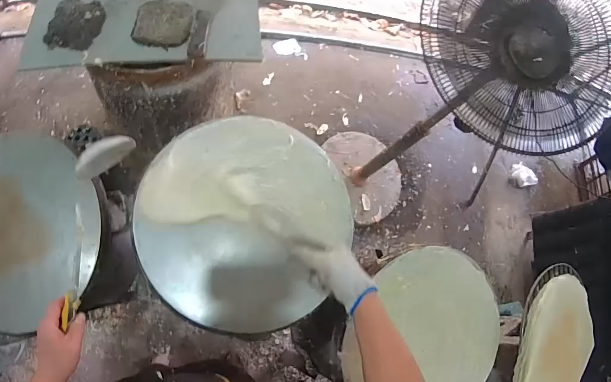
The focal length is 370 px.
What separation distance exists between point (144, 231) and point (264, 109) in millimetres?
1133

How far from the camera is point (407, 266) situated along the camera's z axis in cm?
68.2

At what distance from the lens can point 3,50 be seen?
1326mm

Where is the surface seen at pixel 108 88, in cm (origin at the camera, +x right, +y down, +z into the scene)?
(-39.6, -20.8, 64.0)

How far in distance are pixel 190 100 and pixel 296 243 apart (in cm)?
38.8

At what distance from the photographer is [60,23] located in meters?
0.49

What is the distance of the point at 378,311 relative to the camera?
50.8 centimetres

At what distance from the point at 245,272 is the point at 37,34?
0.61 m

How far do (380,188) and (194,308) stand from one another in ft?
4.04

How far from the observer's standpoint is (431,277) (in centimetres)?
67.8

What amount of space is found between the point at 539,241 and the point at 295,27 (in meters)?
1.80

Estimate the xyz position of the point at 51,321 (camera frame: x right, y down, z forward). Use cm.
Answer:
(-31.6, 17.6, 36.0)

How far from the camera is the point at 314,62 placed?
1.77 m

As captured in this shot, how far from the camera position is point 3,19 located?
141.7cm

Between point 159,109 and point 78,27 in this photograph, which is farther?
point 159,109

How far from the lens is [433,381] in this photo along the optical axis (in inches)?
25.70

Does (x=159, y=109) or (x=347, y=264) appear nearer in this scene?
(x=347, y=264)

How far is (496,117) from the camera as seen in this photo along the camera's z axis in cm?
73.5

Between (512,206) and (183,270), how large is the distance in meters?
2.04

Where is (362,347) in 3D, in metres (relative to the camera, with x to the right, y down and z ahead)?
(0.087, 0.222, 0.482)
